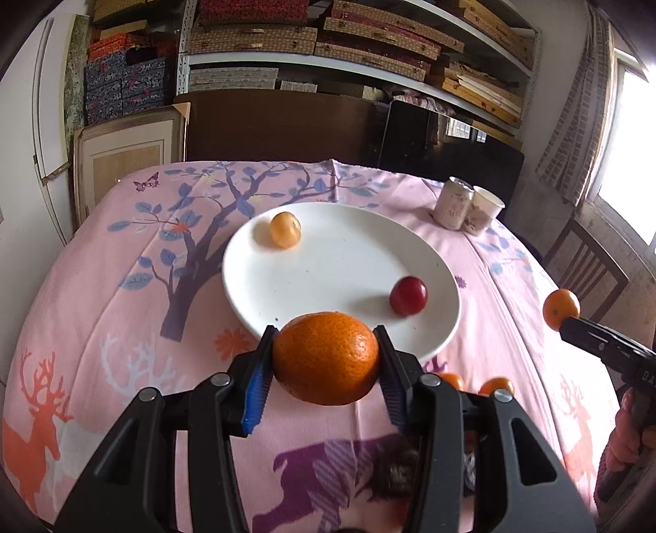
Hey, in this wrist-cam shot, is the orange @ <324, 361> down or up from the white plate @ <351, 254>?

down

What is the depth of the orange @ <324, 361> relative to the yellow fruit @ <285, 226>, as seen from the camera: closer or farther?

closer

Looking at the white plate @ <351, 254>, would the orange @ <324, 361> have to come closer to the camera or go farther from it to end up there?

farther

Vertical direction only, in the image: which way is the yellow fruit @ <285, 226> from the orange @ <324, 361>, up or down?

up

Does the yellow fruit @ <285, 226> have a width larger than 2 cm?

yep

